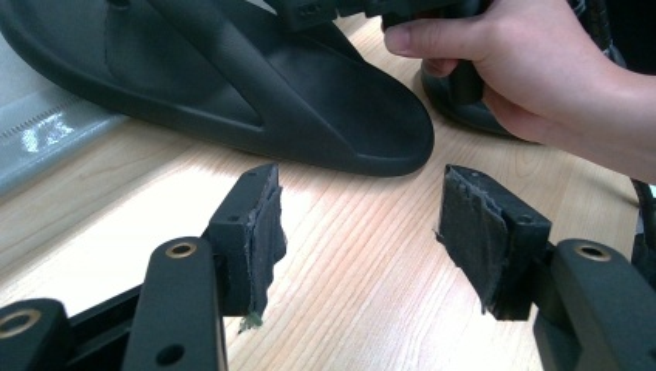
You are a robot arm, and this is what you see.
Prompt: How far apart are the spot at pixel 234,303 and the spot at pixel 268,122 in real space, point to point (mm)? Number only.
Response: 138

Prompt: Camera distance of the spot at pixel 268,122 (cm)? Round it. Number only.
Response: 20

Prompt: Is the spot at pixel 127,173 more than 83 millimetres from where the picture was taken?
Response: Yes

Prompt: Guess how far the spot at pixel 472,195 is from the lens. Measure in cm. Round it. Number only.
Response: 9

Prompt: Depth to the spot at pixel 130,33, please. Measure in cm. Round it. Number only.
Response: 20

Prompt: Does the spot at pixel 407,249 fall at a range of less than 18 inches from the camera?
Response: Yes

